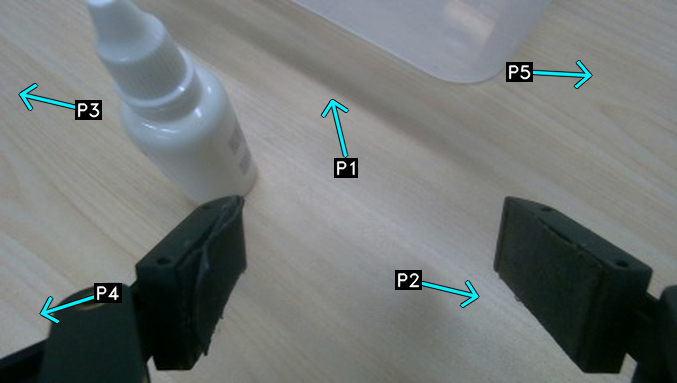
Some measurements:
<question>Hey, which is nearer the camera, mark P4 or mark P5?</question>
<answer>mark P4</answer>
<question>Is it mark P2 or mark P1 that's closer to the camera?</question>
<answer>mark P2</answer>
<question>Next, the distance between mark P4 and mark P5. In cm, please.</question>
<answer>25.6</answer>
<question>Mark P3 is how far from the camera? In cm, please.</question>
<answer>15.7</answer>
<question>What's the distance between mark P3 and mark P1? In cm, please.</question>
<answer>14.2</answer>
